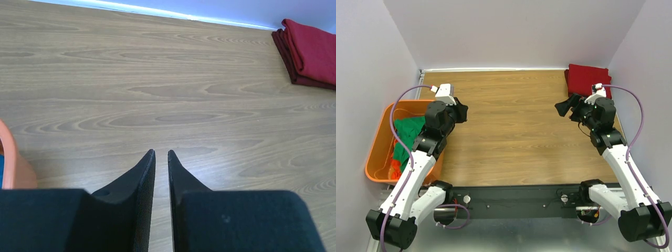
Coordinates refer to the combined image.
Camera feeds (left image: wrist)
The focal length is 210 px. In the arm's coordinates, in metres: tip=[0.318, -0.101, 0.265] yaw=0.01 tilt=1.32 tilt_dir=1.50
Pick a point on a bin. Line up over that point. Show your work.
Bin: at (13, 163)
Where the gripper would land: (125, 195)
Error right in the image ~ -0.121 m
Error up in the image ~ 0.005 m
Image right, in the arm's axes = (cos(yaw), sin(yaw)) = (cos(0.01), sin(0.01)) = (1.000, 0.010)
Image up, in the arm's axes = (-sin(yaw), cos(yaw)) = (-0.010, 1.000)
Move = error right * image right + error up * image up = -0.121 * (1.000, 0.010) + 0.005 * (-0.010, 1.000) = (-0.121, 0.004) m
New position = tip + move = (0.318, -0.101) + (-0.121, 0.004) = (0.197, -0.097) m
Length of the move = sqrt((-0.121)**2 + 0.004**2) = 0.121 m
Lined up before the move (within 0.02 m)? 0.121 >= 0.02, so no
